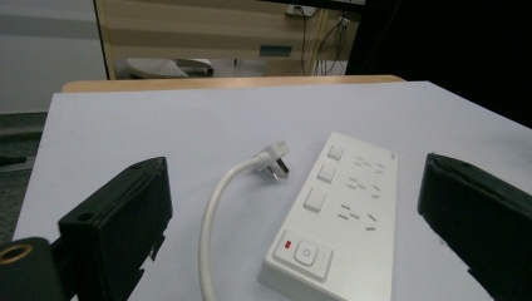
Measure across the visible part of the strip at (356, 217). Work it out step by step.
Physical span ≈ 9.4 cm
Edge pixels: (288, 212), (395, 220)
Apparent span = √((395 - 288)² + (220 - 212)²) = 107 px
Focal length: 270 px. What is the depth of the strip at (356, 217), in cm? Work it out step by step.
Distance = focal length × physical span / apparent span = 270 × 9.4 / 107 = 23.7 cm
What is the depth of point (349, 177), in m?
0.275
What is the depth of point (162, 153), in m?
0.296
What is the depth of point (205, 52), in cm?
145.7
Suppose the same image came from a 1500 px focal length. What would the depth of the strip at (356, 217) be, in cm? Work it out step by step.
Distance = focal length × physical span / apparent span = 1500 × 9.4 / 107 = 131.8 cm
